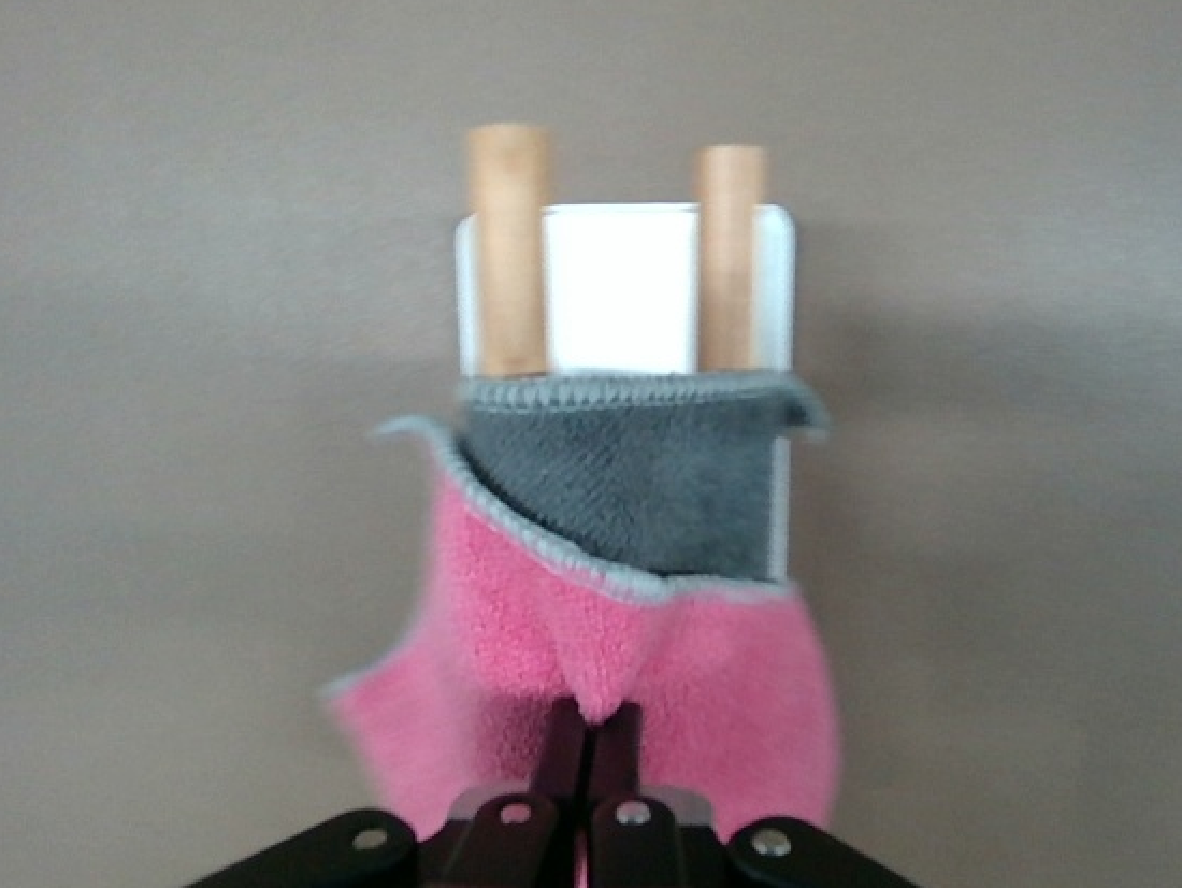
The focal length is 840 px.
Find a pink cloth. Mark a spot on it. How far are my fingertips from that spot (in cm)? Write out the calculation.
Where the fingertips would meet: at (594, 782), depth ≈ 16.4 cm
Pink cloth: at (527, 620), depth ≈ 16.1 cm
Ahead = object depth - fingertip depth = 16.1 - 16.4 = -0.3 cm
Right of the fingertips ≈ -1.3 cm
Down from the fingertips ≈ -3.3 cm
Straight-line distance = √(ahead² + right² + down²) = √((-0.3)² + (-1.3)² + (-3.3)²) = 3.6 cm
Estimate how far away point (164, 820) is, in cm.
31.5
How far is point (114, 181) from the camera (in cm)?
27.2
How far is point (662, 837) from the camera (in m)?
0.113
